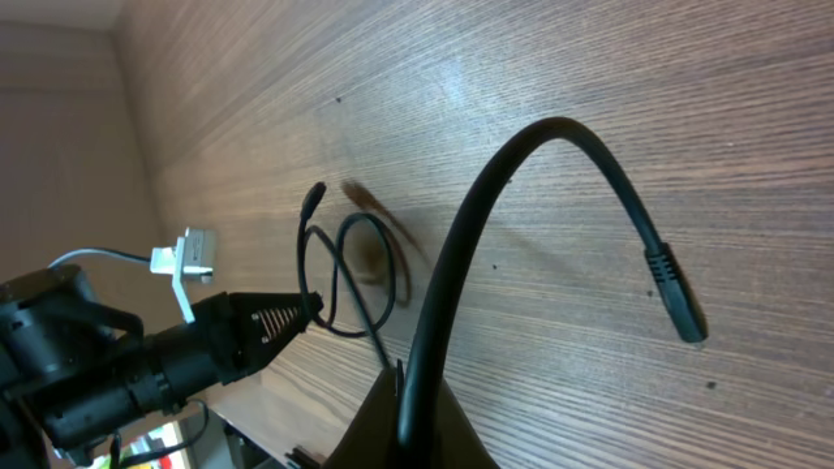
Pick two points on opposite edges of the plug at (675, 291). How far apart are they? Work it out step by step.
Physical span ≈ 5.1 cm
Edge pixels: (656, 253), (700, 341)
Apparent span = √((700 − 656)² + (341 − 253)²) = 98 px
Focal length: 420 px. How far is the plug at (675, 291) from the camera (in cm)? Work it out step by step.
Distance = focal length × physical span ÷ apparent span = 420 × 5.1 ÷ 98 = 21.9 cm
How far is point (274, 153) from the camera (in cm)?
47.3
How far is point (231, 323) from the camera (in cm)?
32.6
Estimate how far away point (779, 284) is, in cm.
19.1
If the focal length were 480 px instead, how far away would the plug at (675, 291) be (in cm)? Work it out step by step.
Distance = focal length × physical span ÷ apparent span = 480 × 5.1 ÷ 98 = 25.0 cm
